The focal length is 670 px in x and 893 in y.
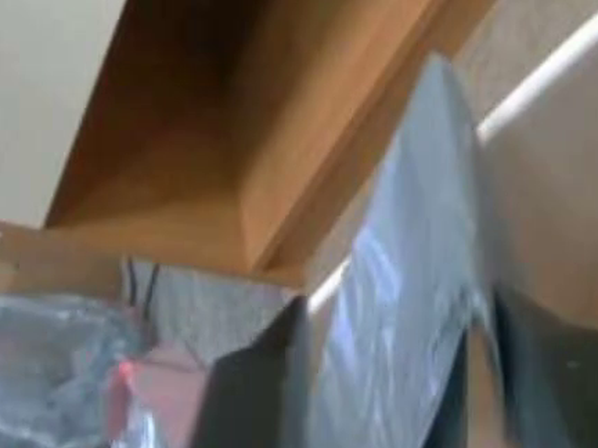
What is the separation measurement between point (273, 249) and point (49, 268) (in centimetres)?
58.8

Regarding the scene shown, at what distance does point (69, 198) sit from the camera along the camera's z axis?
0.62m

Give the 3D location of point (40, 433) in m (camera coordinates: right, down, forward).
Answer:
(-0.366, 0.226, 0.983)

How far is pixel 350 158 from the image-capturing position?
2.178 feet

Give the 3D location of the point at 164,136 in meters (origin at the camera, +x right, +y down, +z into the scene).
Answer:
(-0.138, -0.068, 0.721)

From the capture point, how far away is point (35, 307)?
1.08 m

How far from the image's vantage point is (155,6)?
818 millimetres

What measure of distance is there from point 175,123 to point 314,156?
0.570 ft

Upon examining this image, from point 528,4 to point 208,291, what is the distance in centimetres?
54.0

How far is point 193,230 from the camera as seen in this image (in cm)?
67.9

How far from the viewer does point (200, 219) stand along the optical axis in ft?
2.27

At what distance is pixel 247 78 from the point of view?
2.524ft

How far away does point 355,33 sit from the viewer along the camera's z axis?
0.62 meters

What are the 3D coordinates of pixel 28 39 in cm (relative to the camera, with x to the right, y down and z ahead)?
(-18.3, -9.4, 48.2)

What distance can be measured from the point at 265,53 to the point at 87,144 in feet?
0.66

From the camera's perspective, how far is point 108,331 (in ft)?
3.37

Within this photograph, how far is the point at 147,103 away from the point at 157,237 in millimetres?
134
